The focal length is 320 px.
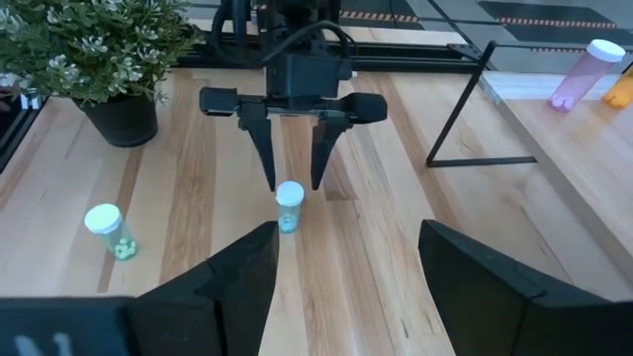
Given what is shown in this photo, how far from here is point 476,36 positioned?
281.9cm

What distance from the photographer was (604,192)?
0.784 feet

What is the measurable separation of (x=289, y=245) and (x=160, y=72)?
8.73 inches

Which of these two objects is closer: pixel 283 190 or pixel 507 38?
pixel 283 190

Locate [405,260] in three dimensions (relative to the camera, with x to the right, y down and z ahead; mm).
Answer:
(92, 87, 349)

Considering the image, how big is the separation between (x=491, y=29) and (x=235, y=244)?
3596 mm

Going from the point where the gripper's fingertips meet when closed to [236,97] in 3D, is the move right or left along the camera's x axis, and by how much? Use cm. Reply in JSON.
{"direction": "left", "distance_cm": 8.6}

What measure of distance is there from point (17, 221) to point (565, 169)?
1.676ft

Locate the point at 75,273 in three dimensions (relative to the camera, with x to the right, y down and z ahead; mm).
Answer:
(-229, 87, 296)

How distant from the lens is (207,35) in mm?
551

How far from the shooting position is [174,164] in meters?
0.396

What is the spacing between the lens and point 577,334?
0.048 metres

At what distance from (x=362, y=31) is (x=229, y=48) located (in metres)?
0.308

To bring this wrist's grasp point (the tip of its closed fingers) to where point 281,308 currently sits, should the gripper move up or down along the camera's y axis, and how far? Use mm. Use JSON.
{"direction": "down", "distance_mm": 101}

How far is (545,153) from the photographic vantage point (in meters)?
0.266

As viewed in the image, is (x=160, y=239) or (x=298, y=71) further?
(x=160, y=239)

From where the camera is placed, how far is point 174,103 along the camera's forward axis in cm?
47.1

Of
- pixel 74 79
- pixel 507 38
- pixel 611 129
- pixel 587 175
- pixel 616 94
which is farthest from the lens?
pixel 507 38

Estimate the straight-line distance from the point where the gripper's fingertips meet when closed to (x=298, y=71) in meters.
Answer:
0.185

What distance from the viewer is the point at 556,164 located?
0.256 meters

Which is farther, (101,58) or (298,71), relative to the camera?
(101,58)

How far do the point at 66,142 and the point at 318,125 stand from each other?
32.2 cm

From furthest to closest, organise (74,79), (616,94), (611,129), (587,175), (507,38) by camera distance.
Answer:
(507,38) > (616,94) > (611,129) > (74,79) > (587,175)

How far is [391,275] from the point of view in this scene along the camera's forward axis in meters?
0.336

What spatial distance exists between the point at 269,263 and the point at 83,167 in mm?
392

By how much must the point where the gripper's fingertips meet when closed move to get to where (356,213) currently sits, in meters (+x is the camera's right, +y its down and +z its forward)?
(0.032, 0.020, 0.274)

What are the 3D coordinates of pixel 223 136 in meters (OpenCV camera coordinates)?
(-0.134, -0.060, 0.438)
